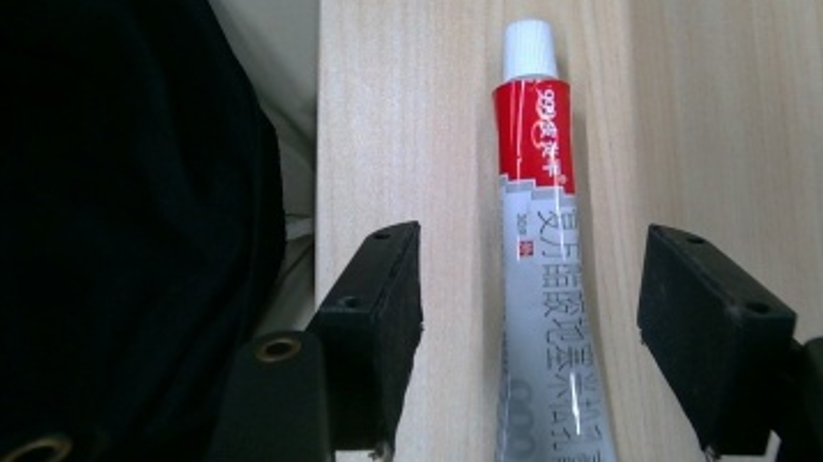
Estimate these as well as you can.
real distance the white cap located at x=527, y=60 to the red-and-white ointment tube located at x=555, y=447: 99mm
distance camera to the red-and-white ointment tube: 123mm
the white cap span across: 13mm
camera depth of the white cap: 131mm
